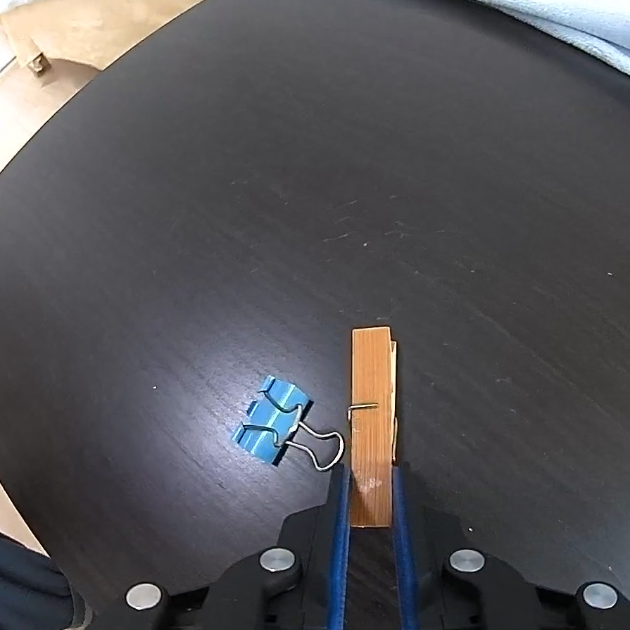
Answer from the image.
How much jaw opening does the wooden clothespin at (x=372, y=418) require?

1.4 cm

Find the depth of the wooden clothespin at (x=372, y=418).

12.8 cm

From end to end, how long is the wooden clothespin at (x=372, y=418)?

6.2 cm

